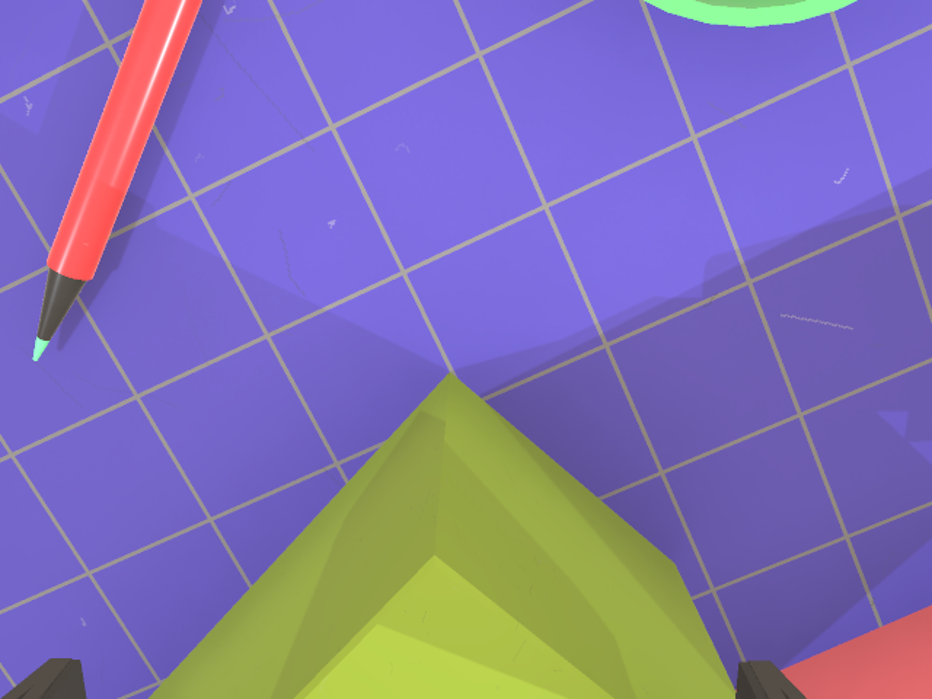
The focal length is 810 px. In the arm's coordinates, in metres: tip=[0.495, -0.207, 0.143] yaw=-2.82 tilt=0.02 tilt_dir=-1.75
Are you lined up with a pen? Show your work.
Pen: at (114, 156)
Spot straight below the gripper: (432, 479)
Offset right in the picture ≈ -0.062 m
Offset up in the picture ≈ 0.074 m
Picture right, in the arm's axes = (cos(yaw), sin(yaw)) = (cos(-2.82), sin(-2.82)) = (-0.949, -0.316)
Picture up, in the arm's axes = (-sin(yaw), cos(yaw)) = (0.316, -0.949)
Move = offset right × picture right + offset up × picture up = -0.062 × (-0.949, -0.316) + 0.074 × (0.316, -0.949) = (0.082, -0.051) m
Goal = tip + move = (0.495, -0.207) + (0.082, -0.051) = (0.577, -0.258) m
Length of the move = √(0.082² + (-0.051)²) = 0.097 m
Lined up (within 0.02 m)? 0.097 ≥ 0.02, so no
